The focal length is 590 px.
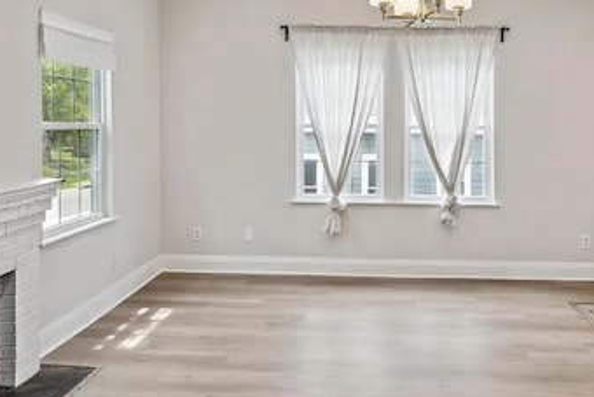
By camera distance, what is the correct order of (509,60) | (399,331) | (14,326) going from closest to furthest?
(14,326)
(399,331)
(509,60)

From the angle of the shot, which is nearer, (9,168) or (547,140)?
(9,168)

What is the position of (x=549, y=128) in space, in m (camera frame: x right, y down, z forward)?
(2.31, -0.64, 5.15)

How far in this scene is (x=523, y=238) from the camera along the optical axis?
5.31m

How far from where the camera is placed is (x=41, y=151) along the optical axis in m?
3.79

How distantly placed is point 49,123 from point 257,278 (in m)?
2.33

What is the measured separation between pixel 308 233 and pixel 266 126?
1068mm

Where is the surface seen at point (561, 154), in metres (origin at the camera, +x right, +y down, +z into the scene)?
(2.42, -0.40, 5.16)

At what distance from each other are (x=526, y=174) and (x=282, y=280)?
2427mm

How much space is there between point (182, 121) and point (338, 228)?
1.75 m

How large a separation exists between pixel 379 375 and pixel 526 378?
2.73ft

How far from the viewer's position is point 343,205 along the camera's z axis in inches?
214

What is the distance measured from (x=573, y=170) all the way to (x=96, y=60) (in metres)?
4.12

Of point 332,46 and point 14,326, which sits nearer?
point 14,326

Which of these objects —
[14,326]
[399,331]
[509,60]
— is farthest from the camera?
[509,60]

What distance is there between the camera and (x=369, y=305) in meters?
4.71

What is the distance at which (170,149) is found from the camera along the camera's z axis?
5613 mm

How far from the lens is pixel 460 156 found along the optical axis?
204 inches

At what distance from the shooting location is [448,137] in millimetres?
5202

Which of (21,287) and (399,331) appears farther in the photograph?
(399,331)

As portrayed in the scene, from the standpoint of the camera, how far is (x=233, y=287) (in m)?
5.25

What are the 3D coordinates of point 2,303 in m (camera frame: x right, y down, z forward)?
(-1.57, 0.55, 3.42)

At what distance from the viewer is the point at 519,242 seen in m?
5.32
